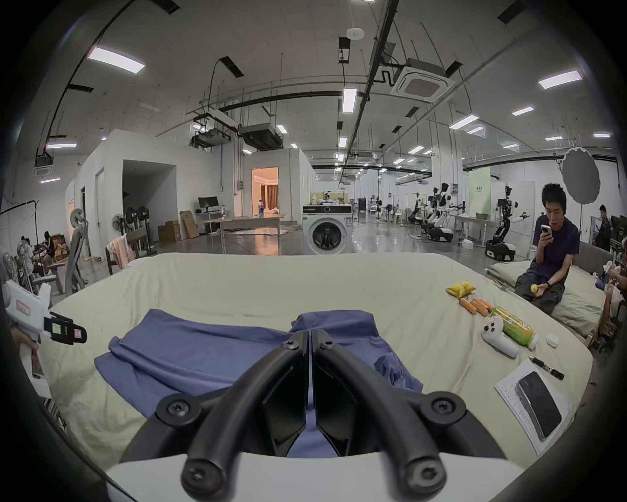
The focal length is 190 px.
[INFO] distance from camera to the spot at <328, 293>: 59.9 cm.
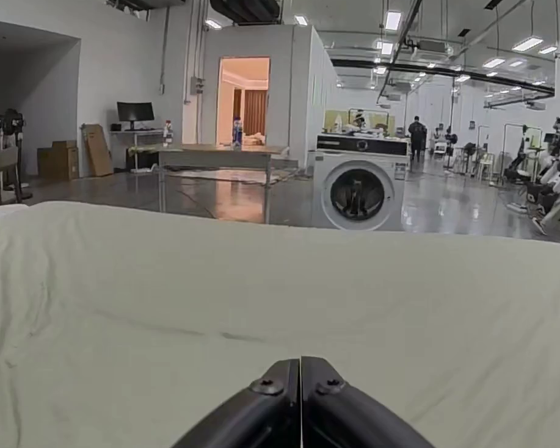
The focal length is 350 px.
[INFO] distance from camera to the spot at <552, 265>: 75.9 cm.
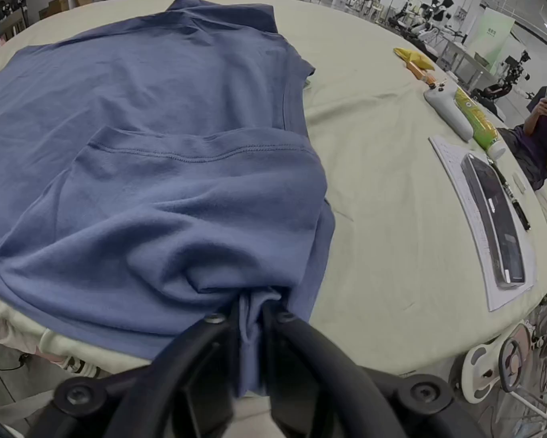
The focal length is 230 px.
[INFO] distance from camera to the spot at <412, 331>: 13.3 cm.
